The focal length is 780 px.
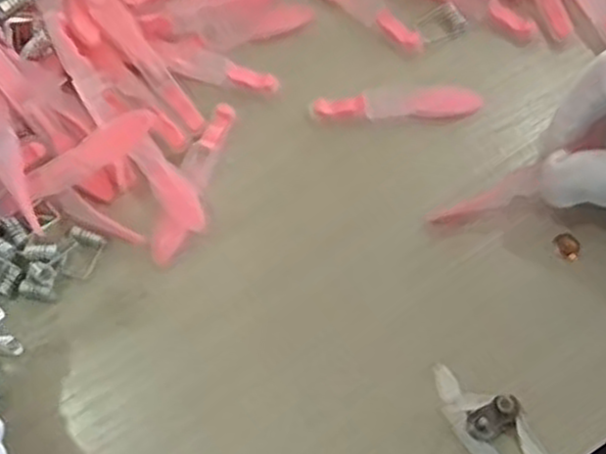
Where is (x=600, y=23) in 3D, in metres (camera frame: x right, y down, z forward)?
(0.138, -0.093, 0.361)

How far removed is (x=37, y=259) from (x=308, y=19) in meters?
0.16

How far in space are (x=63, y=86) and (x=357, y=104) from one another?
0.415ft

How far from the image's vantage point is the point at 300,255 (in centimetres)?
33.7

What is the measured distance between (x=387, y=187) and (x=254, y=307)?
7.9 centimetres

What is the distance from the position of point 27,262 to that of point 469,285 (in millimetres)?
187

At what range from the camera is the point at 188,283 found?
0.34m

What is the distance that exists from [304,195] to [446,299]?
77 mm

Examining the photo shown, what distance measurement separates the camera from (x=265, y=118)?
35.5cm

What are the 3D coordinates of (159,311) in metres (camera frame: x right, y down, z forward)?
(-0.061, 0.036, 0.333)

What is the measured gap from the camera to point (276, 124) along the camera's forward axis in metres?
0.35

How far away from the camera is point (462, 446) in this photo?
30.8cm

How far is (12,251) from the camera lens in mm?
329

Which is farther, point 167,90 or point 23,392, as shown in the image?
point 167,90

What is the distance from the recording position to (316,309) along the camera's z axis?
330mm

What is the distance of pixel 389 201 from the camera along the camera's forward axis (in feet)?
1.12

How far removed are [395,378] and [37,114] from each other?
18.6 centimetres

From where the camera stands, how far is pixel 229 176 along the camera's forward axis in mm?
347

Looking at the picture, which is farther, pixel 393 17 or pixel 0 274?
pixel 393 17

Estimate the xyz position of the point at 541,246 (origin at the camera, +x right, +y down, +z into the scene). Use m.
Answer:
(0.104, 0.008, 0.334)

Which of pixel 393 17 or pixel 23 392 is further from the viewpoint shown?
pixel 393 17
